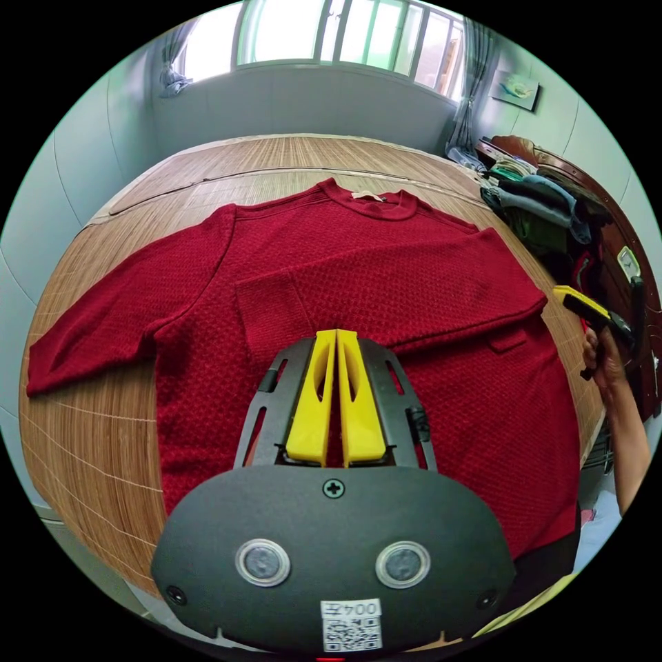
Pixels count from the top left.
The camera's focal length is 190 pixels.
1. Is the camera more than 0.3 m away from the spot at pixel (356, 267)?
Nope.
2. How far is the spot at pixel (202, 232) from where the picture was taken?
0.229 m.
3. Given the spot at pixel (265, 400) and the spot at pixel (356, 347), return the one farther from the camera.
The spot at pixel (356, 347).
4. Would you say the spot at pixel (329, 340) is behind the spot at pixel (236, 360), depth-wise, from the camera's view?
Nope.
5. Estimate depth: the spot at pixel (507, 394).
0.173 m.
